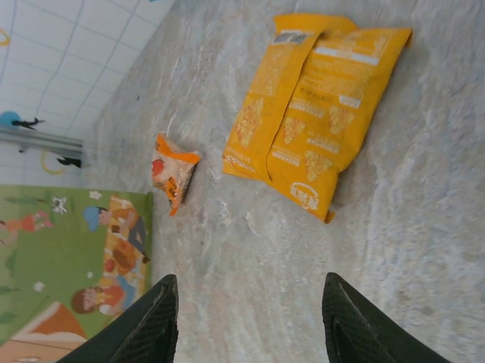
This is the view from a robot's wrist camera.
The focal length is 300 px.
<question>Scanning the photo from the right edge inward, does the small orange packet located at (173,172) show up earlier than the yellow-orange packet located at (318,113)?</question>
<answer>no</answer>
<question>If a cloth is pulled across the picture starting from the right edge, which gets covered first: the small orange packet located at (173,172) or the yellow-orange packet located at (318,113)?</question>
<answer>the yellow-orange packet</answer>
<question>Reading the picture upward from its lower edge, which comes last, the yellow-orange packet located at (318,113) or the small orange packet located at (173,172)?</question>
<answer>the yellow-orange packet</answer>
